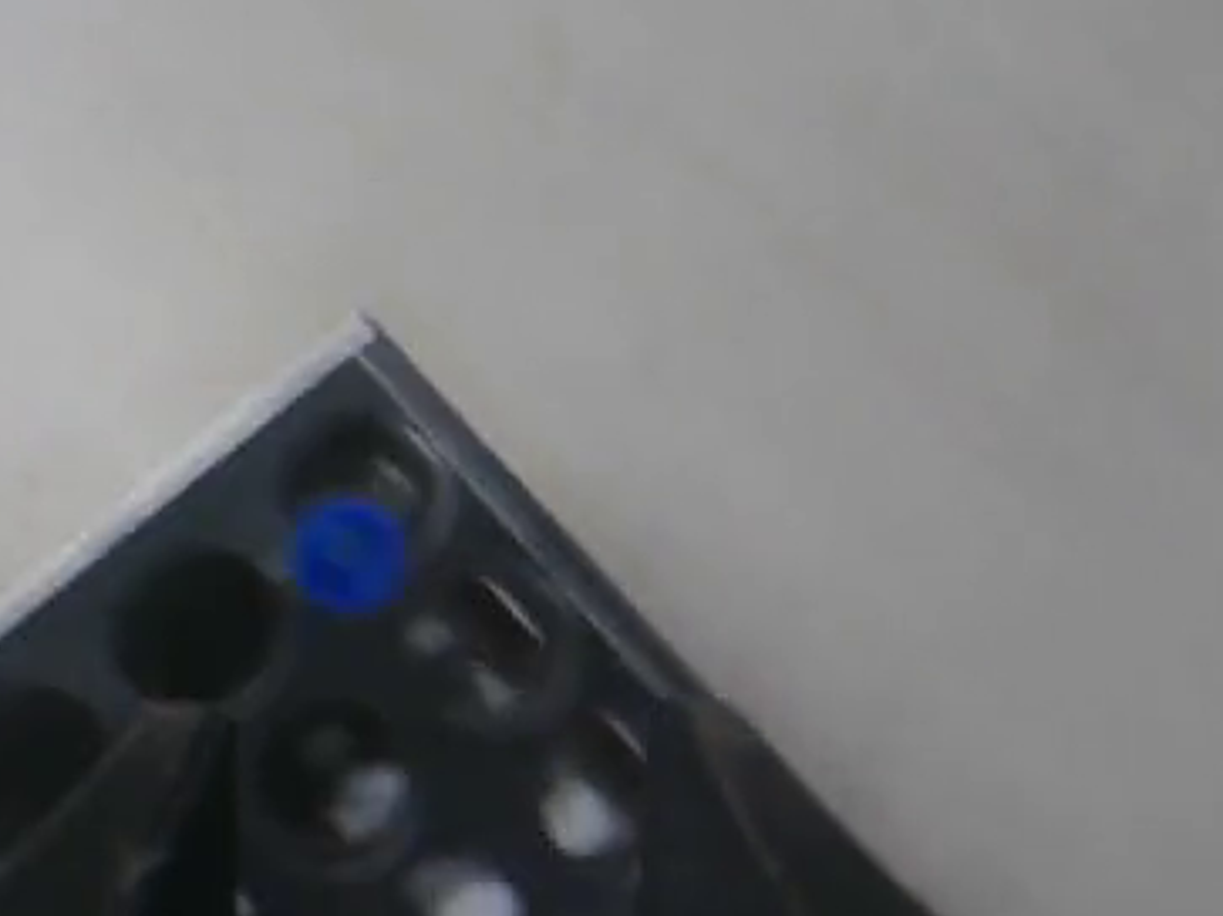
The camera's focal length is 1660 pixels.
<question>What's the distance to the blue cap seen at (348, 547) from the camera position?
A. 4.2 centimetres
B. 16.7 centimetres
C. 33.2 centimetres
D. 8.4 centimetres</question>
<answer>B</answer>
<question>is the blue cap seen at (348, 547) thinner than 2.6 centimetres across
A. Yes
B. No</question>
<answer>A</answer>
